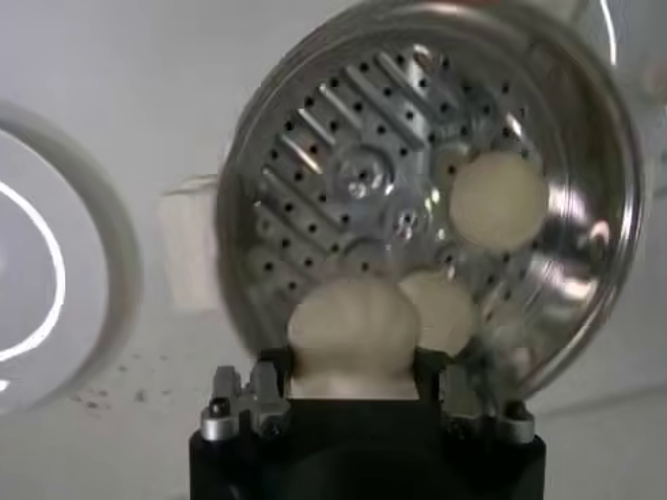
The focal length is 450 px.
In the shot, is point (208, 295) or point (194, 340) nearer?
point (208, 295)

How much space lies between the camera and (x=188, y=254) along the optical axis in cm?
29.1

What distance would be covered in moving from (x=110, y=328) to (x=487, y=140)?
435 mm

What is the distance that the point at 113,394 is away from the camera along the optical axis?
0.515m

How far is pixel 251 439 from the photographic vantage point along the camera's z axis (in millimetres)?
137

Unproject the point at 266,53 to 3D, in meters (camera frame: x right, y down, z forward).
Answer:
(-0.068, -0.199, 0.451)

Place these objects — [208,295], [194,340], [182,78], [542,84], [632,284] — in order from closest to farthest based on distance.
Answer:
[208,295]
[542,84]
[182,78]
[194,340]
[632,284]

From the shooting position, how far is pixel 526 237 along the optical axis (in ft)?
1.127

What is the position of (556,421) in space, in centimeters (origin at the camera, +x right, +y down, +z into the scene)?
(31.0, 23.9, 61.6)

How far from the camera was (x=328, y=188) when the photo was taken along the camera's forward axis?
1.141 ft

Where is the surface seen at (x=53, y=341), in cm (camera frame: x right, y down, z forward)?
(-30.6, 10.0, 47.9)

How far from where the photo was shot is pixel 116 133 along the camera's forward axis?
0.446m

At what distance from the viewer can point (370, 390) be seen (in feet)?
0.700

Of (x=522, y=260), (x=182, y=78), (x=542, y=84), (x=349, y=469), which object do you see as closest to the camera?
(x=349, y=469)

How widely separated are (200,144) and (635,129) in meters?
0.379

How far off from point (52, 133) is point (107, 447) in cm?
36.7

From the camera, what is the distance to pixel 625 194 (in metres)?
0.320

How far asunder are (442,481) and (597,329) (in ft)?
0.864

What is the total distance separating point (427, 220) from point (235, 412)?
0.838 ft

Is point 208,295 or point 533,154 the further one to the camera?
point 533,154

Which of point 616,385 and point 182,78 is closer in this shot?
point 182,78

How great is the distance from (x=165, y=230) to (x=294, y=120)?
12.3 cm

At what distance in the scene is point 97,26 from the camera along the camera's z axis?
42.0 cm
